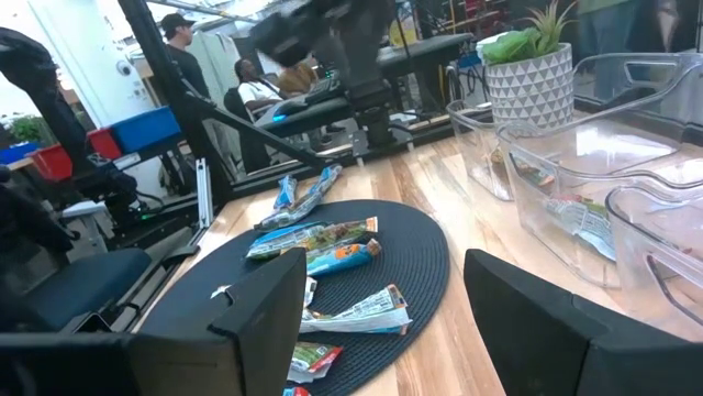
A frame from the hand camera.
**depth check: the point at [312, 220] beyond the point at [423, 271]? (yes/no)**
Yes

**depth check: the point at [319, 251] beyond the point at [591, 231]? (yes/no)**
Yes

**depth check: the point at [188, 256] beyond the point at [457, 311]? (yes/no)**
Yes

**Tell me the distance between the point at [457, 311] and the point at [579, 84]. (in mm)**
597 millimetres

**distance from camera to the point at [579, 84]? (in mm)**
682 millimetres

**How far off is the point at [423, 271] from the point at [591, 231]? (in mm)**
155 millimetres

